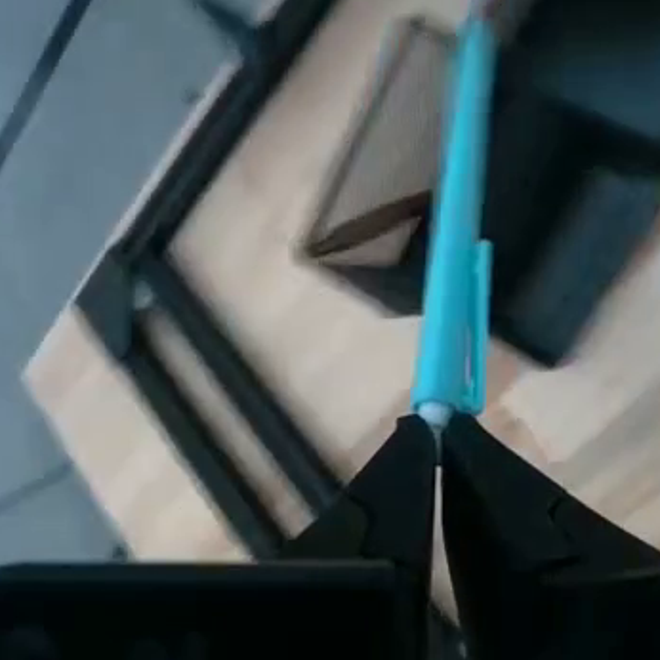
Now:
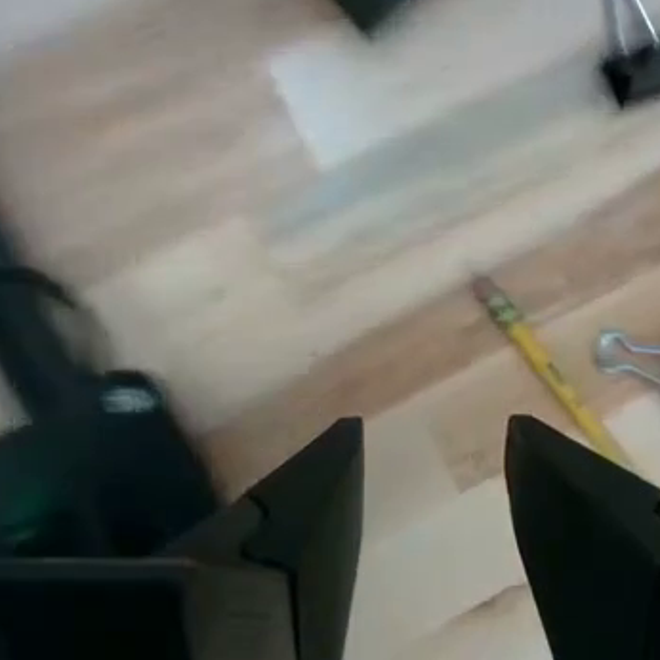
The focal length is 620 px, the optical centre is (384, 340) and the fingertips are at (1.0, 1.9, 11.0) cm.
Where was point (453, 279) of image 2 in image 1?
out of view
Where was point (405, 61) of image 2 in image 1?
[596, 367]
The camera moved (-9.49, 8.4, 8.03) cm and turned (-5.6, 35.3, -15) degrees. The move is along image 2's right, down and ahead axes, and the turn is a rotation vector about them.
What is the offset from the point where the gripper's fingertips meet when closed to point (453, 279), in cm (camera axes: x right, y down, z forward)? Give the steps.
Match in image 1: out of view, so can't triangulate
Depth by eye ~ 22.7 cm
Right of the camera = (x - centre x) * depth / focal length = (453 - 384) * 22.7 / 620 = 2.5 cm
Down from the camera = (y - centre y) * depth / focal length = (279 - 340) * 22.7 / 620 = -2.2 cm
Offset = (right, down, depth) - fingertips = (2.5, -2.2, 22.7) - (1.0, 1.9, 11.0) = (1.5, -4.1, 11.7) cm
Would closing now pinch that exact spot? no
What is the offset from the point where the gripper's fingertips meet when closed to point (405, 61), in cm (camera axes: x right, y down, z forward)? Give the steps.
Match in image 1: (596, 367)
Lens distortion: small
With the camera's turn undone = (596, 367) rotated by (5.6, -35.3, 15) degrees = (199, 307)
Disparity in y = 307 - 61 = 246 px
Pixels from centre = 307 - 340 = -33 px
Depth = (focal length * move down - pixels from centre * move ahead) / disparity = (620 * 8.4 - (-33) * 8.03) / 246 = (5208 - (-264.99)) / 246 = 5472.99 / 246 = 22.2 cm
Right of the camera = (x - centre x) * depth / focal length = (405 - 384) * 22.2 / 620 = 0.8 cm
Down from the camera = (y - centre y) * depth / focal length = (61 - 340) * 22.2 / 620 = -10.0 cm
Offset = (right, down, depth) - fingertips = (0.8, -10.0, 22.2) - (1.0, 1.9, 11.0) = (-0.2, -11.9, 11.2) cm
Would closing now pinch that exact spot? no
